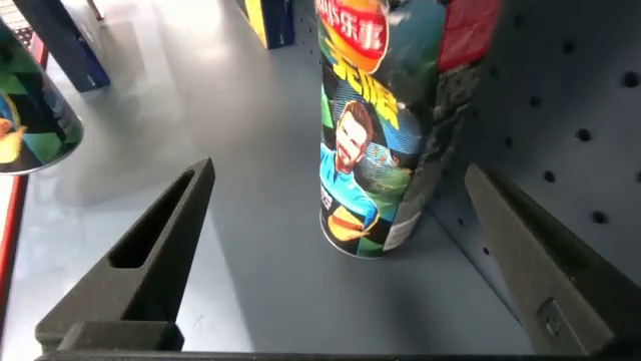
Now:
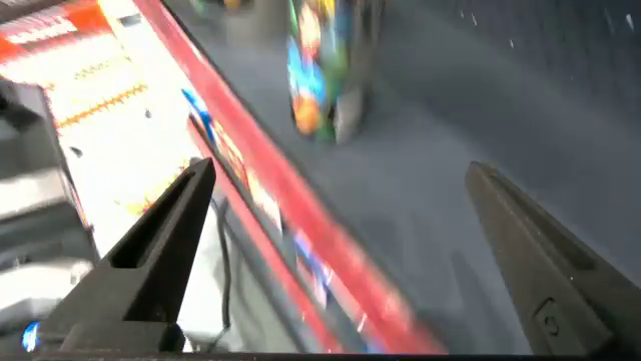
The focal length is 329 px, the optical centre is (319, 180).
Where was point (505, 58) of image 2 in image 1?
[468, 258]
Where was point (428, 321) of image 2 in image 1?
out of view
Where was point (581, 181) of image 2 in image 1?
out of view
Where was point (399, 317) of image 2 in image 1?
out of view
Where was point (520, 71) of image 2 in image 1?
[487, 292]
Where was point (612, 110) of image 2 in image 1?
out of view
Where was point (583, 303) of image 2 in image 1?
on the gripper
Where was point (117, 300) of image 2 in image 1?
on the gripper
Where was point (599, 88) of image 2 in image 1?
out of view
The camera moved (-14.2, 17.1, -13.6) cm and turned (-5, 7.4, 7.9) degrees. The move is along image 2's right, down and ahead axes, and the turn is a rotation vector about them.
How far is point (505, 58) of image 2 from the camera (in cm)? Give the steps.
Same point in image 1: (468, 258)
Lens distortion: small
With the camera's turn undone = (468, 258) rotated by (5, -7.4, -7.9) degrees = (424, 208)
Disparity in y = 208 - 58 = 150 px
Pixels from centre = 208 - 180 = 28 px
Depth = (focal length * move down - pixels from centre * move ahead) / disparity = (329 * 17.1 - 28 * (-13.6)) / 150 = (5625.9 - (-380.8)) / 150 = 6006.7 / 150 = 40.0 cm
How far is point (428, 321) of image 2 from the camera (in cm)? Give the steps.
Same point in image 1: out of view, so can't triangulate
Estimated depth: about 22.3 cm
